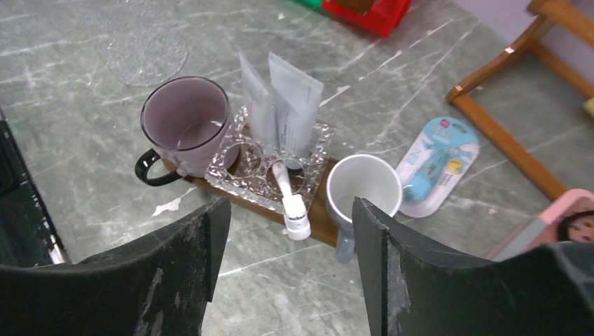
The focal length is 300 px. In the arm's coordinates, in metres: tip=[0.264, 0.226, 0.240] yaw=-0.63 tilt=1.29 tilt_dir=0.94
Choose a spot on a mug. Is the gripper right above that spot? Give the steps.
Mug: at (186, 117)
Where the gripper would land: (291, 228)
Error right in the image ~ -0.131 m
Error up in the image ~ 0.159 m
Image right, in the arm's axes = (cos(yaw), sin(yaw)) = (cos(-0.63), sin(-0.63)) = (0.808, -0.589)
Image up, in the arm's axes = (-sin(yaw), cos(yaw)) = (0.589, 0.808)
Move = error right * image right + error up * image up = -0.131 * (0.808, -0.589) + 0.159 * (0.589, 0.808) = (-0.012, 0.206) m
Target = tip + move = (0.264, 0.226) + (-0.012, 0.206) = (0.252, 0.432) m
Length of the move = sqrt((-0.012)**2 + 0.206**2) = 0.206 m
Lined up (within 0.02 m)? 0.206 >= 0.02, so no
